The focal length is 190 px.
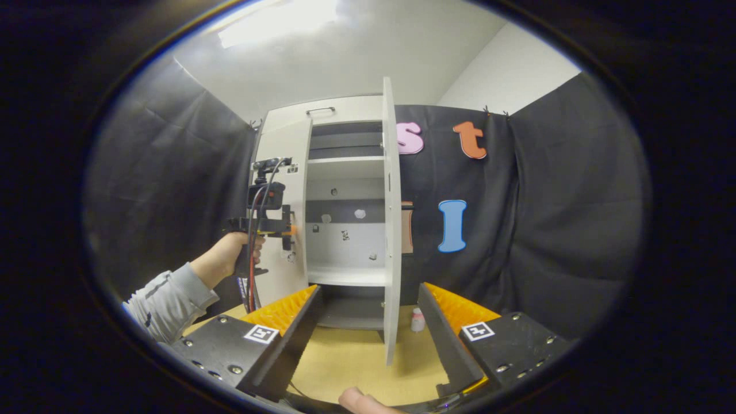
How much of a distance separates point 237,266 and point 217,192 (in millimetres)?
833

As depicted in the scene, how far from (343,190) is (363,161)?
309mm

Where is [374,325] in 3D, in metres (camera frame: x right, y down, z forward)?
(0.021, 0.497, 0.579)

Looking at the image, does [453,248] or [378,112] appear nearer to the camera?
[378,112]

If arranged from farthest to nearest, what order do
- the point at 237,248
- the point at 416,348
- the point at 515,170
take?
1. the point at 515,170
2. the point at 416,348
3. the point at 237,248

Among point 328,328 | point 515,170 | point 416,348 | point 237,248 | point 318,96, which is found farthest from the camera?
point 318,96

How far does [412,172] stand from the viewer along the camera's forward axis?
3.030 ft

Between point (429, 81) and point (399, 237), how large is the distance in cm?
286.7

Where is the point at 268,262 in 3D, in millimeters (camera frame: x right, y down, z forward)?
(-342, 196, 538)

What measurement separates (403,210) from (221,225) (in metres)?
1.03

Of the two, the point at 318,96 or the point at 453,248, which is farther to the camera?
the point at 318,96

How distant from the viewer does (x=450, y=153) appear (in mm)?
912

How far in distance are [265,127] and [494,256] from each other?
1.35m

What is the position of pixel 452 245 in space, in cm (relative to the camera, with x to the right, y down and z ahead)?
(44.3, 20.2, 88.8)

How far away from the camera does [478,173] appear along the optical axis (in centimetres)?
89.2

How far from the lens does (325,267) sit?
78.9 centimetres

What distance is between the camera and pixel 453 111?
0.93m

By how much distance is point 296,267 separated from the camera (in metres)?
0.52

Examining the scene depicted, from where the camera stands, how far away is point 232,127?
32.48 inches

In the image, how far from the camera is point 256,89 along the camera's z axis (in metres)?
1.62

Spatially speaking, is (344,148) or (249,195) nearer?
(249,195)

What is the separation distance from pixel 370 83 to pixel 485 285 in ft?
9.44

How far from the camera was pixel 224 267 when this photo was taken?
239 millimetres
